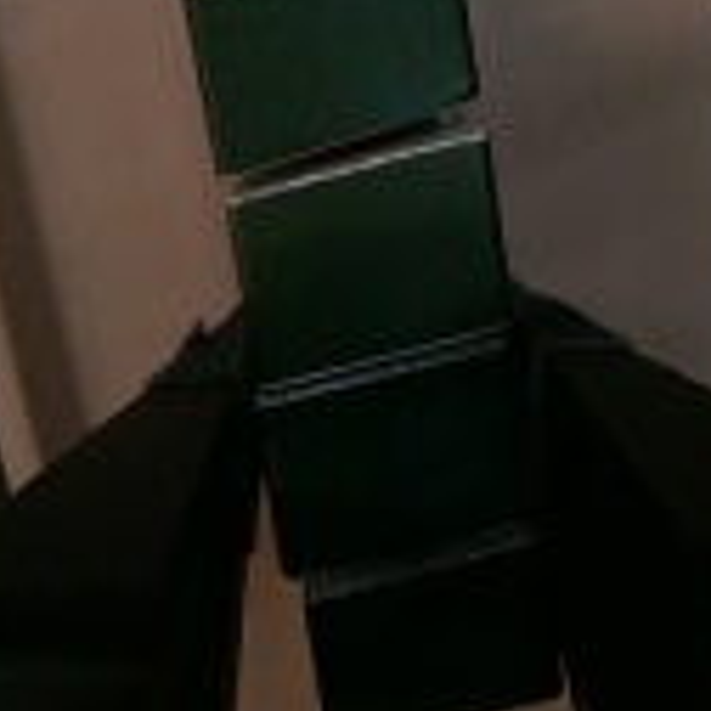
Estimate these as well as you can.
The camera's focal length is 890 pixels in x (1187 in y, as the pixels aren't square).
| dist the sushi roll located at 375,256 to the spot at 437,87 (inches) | 0.7 |
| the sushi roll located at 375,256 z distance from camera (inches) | 4.6 |
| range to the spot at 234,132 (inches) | 4.5 |
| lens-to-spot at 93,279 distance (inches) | 6.3 |
